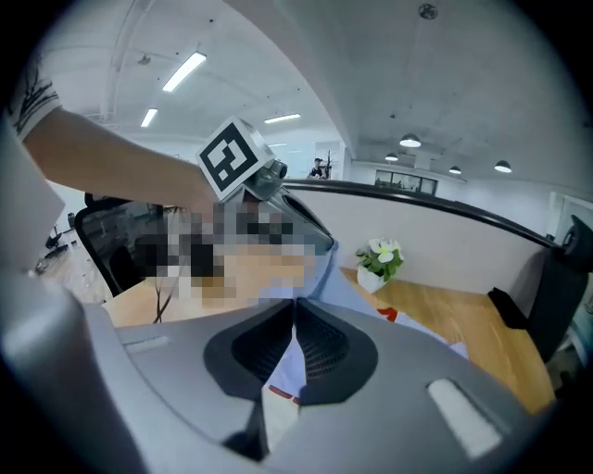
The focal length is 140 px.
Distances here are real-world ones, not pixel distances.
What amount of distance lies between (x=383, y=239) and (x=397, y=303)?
0.174 meters

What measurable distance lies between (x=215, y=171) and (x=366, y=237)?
1.268ft

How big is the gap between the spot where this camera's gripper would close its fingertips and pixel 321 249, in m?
0.076

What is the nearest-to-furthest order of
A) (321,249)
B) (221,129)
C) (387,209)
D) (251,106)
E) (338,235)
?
(221,129) < (321,249) < (387,209) < (338,235) < (251,106)

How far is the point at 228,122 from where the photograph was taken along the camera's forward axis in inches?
4.18

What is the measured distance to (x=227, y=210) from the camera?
14.0 cm

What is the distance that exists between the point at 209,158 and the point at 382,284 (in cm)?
41.7

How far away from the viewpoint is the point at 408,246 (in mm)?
329

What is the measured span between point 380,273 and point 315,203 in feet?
0.844

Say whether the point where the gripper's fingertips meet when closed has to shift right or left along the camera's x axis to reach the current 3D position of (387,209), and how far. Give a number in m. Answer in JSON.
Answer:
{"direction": "right", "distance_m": 0.247}

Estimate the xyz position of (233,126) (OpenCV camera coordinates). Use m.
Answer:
(-0.059, -0.099, 0.107)

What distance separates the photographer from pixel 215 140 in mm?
111

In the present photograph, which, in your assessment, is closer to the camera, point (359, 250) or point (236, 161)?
point (236, 161)

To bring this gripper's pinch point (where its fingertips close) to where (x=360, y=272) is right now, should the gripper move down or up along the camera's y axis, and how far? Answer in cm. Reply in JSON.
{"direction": "down", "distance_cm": 5.5}

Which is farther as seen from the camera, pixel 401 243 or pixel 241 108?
pixel 241 108

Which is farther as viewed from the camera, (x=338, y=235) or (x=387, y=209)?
(x=338, y=235)

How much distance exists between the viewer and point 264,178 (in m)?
0.145

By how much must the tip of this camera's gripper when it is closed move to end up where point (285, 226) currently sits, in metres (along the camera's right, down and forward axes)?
(-0.004, -0.059, 0.043)

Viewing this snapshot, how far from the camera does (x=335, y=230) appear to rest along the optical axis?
409 millimetres

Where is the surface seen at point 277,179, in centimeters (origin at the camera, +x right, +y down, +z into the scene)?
(-2.3, -6.4, 16.5)

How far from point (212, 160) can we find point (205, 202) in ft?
0.189

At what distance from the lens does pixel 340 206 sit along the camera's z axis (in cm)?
37.9

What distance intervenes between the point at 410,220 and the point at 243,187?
0.396 meters

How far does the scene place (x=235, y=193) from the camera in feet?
0.418

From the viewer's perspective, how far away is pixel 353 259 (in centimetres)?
41.6

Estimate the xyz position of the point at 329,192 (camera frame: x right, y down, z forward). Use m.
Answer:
(0.094, -0.111, 0.379)

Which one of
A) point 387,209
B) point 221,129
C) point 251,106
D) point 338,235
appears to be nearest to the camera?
point 221,129
